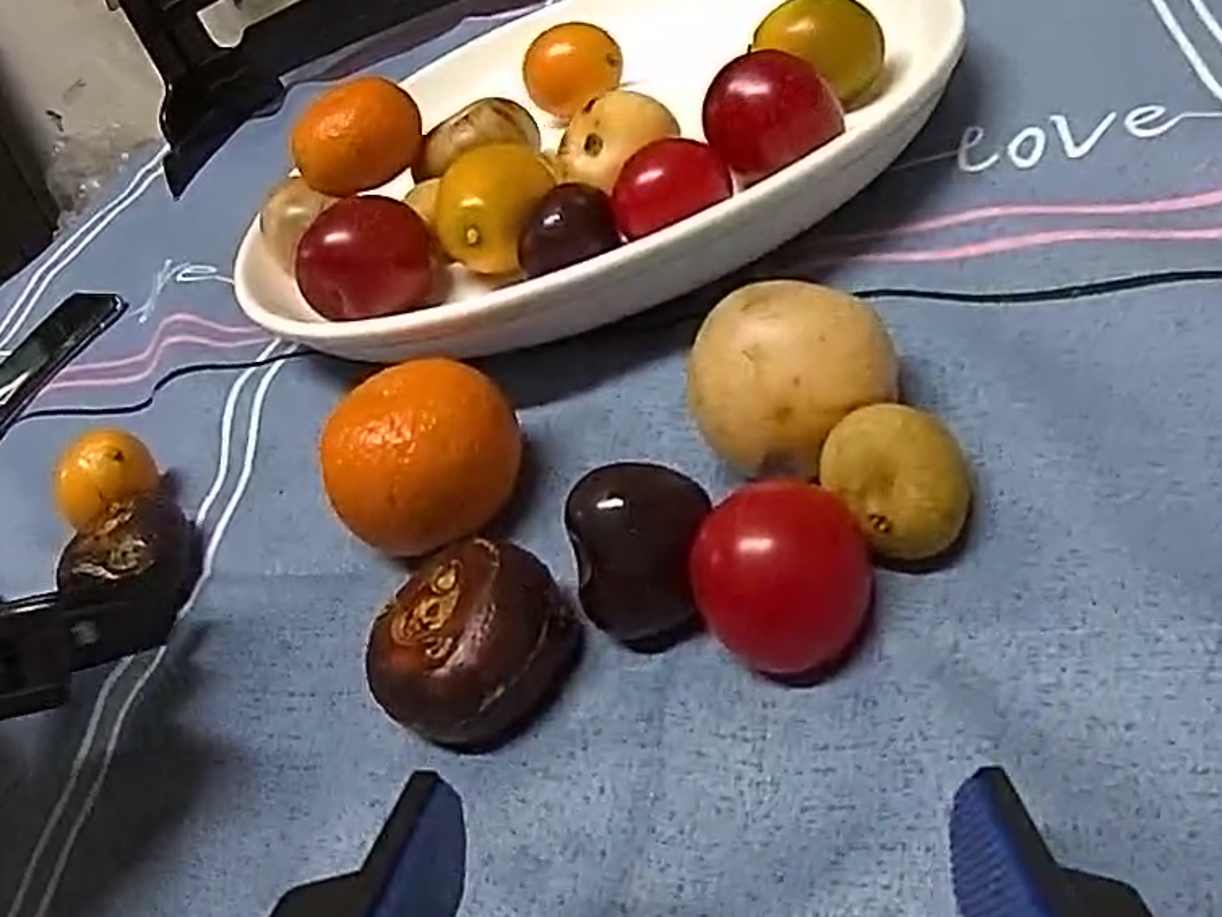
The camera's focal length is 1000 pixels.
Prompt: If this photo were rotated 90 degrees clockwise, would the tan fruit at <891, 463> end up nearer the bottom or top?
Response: bottom

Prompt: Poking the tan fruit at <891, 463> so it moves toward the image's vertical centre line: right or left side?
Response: right

